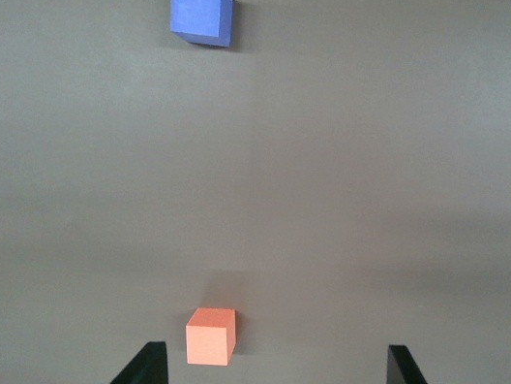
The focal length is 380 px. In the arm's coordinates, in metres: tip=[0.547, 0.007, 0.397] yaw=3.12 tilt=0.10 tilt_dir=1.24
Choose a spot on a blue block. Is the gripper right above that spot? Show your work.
Blue block: pixel (200, 7)
Spot straight below the gripper: (303, 198)
Offset right in the image ~ -0.118 m
Offset up in the image ~ 0.243 m
Image right, in the arm's axes = (cos(yaw), sin(yaw)) = (cos(3.12), sin(3.12)) = (-1.000, 0.022)
Image up, in the arm's axes = (-sin(yaw), cos(yaw)) = (-0.022, -1.000)
Move = offset right * image right + offset up * image up = -0.118 * (-1.000, 0.022) + 0.243 * (-0.022, -1.000) = (0.113, -0.246) m
Target = tip + move = (0.547, 0.007) + (0.113, -0.246) = (0.660, -0.239) m
Length of the move = sqrt(0.113**2 + (-0.246)**2) = 0.271 m
Lined up (within 0.02 m)? 0.271 >= 0.02, so no
